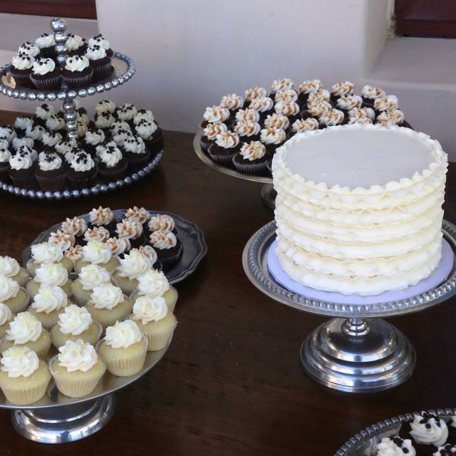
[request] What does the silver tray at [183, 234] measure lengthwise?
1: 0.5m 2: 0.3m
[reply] 2
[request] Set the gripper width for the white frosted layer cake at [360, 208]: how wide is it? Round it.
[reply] 0.2m
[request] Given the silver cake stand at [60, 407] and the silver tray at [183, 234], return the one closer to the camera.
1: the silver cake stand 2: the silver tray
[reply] 1
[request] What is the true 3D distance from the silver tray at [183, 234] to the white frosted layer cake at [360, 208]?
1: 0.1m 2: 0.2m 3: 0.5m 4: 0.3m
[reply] 3
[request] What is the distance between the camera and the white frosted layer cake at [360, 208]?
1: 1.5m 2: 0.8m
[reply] 1
